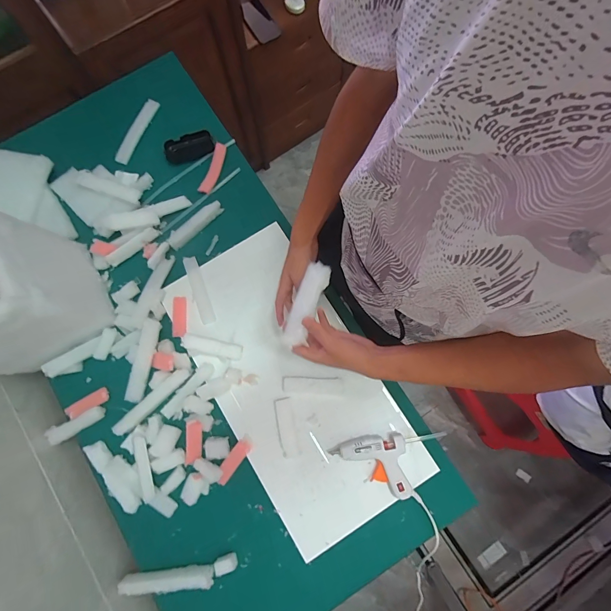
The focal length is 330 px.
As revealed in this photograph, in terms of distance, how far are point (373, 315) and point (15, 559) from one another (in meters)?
0.702

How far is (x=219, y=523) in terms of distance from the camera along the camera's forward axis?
626 millimetres

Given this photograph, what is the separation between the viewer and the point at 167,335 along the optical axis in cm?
68.6

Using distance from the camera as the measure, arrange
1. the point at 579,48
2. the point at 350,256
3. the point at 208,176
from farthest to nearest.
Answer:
1. the point at 208,176
2. the point at 350,256
3. the point at 579,48

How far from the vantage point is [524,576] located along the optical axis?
50.48 inches

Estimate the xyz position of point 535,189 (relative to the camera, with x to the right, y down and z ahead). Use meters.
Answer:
(0.138, -0.069, 0.197)

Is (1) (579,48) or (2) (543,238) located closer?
(1) (579,48)

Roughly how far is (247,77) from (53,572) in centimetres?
134.7

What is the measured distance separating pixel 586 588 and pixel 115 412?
1683mm

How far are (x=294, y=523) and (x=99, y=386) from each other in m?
0.475

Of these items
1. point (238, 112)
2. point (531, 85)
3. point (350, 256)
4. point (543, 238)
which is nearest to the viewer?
point (531, 85)

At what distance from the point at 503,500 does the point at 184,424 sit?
1.434m

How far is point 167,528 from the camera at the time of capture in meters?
0.621

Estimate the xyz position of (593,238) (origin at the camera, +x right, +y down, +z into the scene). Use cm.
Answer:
(16.5, -3.8, 18.9)

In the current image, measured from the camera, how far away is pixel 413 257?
0.344 metres

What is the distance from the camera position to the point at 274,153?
156.1 centimetres

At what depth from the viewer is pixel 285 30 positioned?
41.64 inches

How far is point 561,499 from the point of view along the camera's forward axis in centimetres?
138.8

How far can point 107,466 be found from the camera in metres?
0.631

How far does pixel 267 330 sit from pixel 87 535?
19.64 inches

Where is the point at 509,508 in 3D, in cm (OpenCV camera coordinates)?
(86.9, 86.7, 140.1)

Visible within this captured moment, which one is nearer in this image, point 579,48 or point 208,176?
point 579,48

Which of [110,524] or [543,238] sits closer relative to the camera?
[543,238]
